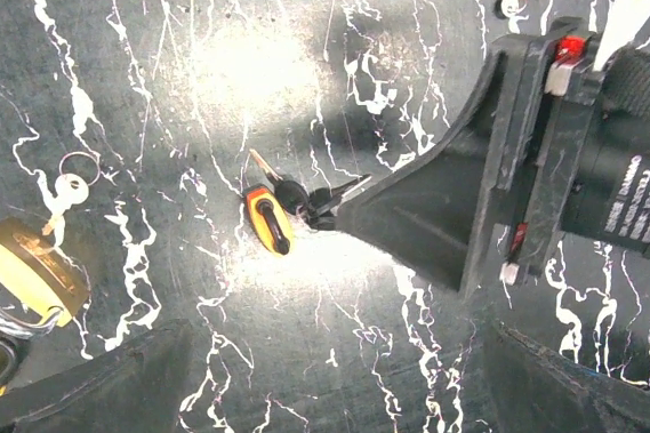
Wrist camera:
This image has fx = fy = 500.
### tcp to the brass padlock at (14, 251) along the approach axis, how far
Report lengths in centimeters.
10.0 cm.

### From the jaws, how far left or right is the brass padlock at (14, 251) in centimeters?
17.9 cm to the left.

